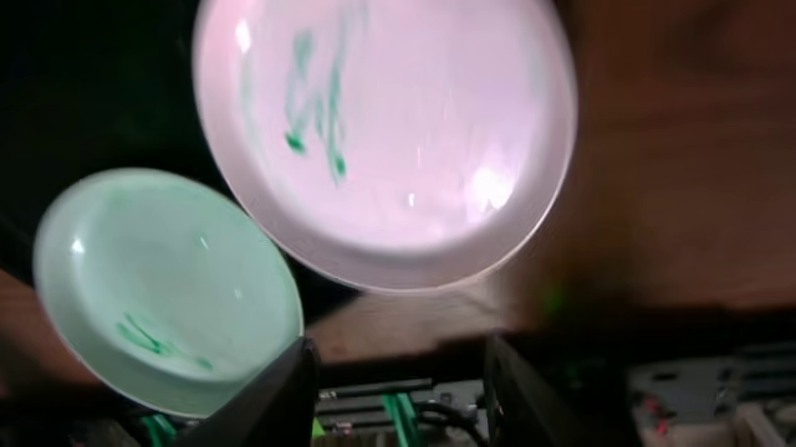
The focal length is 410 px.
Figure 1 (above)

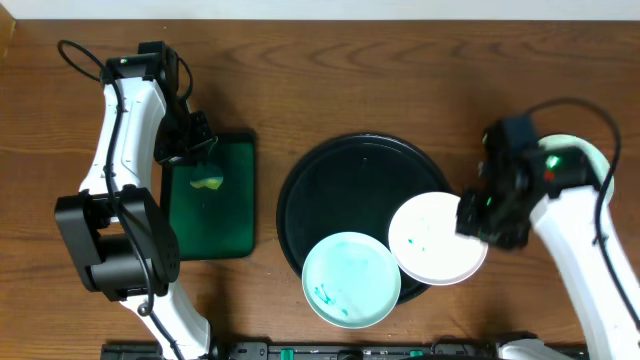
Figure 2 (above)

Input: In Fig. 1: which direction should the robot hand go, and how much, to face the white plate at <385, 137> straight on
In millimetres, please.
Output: Left by 5 millimeters, then up by 22 millimeters
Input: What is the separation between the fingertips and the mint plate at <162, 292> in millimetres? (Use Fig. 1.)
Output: 257 millimeters
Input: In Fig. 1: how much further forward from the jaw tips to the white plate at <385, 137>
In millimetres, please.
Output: 149 millimeters
